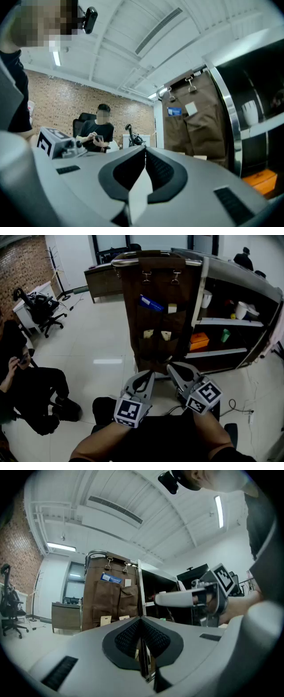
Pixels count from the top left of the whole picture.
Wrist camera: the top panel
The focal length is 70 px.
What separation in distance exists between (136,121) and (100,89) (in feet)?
7.048

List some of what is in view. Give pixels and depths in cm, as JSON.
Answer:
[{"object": "organizer", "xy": [195, 126], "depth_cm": 19.8}]

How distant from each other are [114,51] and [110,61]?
1.441 feet

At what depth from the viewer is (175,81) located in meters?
0.307

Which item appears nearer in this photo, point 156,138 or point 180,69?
point 180,69

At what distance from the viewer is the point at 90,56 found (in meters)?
1.709

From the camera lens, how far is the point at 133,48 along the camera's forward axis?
1681 mm

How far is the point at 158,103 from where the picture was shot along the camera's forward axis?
4152mm

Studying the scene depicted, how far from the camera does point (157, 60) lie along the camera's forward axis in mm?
1686

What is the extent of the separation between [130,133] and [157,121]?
6.985 feet

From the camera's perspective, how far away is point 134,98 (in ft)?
12.224

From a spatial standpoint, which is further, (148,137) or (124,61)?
(148,137)

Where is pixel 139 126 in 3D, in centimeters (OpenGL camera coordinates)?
(-12.2, -65.0, -360.0)

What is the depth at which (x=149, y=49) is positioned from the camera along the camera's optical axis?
140.7cm

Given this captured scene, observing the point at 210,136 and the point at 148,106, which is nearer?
the point at 210,136

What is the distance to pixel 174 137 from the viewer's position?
0.279 m

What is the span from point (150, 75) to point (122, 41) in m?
1.403

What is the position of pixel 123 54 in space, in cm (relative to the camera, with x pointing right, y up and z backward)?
(-56.0, 173.3, -179.1)
